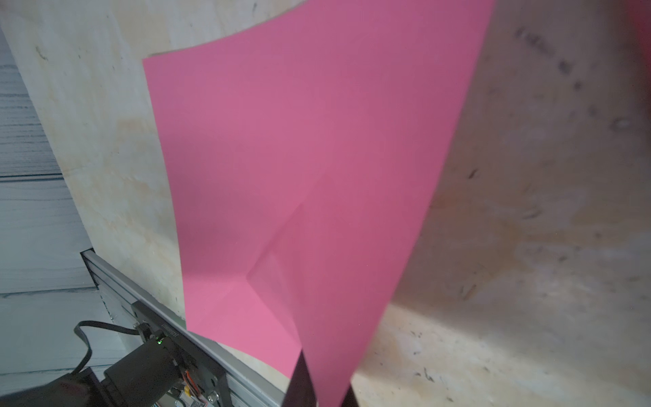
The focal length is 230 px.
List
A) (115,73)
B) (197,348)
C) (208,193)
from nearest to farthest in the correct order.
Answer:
(208,193) < (115,73) < (197,348)

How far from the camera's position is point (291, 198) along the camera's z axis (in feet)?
0.35

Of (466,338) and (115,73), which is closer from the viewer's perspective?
(466,338)

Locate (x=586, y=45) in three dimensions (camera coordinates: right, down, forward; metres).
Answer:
(0.062, -0.037, 0.053)

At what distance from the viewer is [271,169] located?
0.11 m

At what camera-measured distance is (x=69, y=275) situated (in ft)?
1.37

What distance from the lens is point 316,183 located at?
3.83 inches

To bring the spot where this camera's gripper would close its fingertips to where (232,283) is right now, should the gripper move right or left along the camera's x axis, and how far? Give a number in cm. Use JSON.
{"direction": "left", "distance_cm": 6.8}

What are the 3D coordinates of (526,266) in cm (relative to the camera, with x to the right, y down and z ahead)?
(6.7, 1.6, 7.3)

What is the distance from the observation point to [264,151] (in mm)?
107

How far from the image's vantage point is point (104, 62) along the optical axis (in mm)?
171

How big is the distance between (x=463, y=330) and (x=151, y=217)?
0.855ft

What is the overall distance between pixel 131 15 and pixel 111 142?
0.12 metres

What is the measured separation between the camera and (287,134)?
97 mm

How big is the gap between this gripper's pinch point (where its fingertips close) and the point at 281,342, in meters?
0.08

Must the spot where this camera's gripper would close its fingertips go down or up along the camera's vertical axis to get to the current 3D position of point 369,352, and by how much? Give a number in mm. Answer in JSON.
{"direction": "down", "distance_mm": 20}

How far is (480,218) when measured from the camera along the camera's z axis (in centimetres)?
7.6

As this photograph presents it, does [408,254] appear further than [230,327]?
No

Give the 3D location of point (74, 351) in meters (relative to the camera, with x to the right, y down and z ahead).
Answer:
(-0.499, 0.257, 0.460)

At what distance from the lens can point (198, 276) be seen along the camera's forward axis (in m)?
0.20

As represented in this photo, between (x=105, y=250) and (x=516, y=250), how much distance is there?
1.606 ft

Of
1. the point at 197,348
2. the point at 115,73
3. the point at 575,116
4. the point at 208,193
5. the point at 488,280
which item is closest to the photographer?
the point at 575,116

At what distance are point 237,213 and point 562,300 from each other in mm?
143

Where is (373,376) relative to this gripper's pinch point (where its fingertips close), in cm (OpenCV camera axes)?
(2.9, 3.5, 3.4)

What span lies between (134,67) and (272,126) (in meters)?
0.13

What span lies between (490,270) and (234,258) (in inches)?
5.62

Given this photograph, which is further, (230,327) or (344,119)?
(230,327)
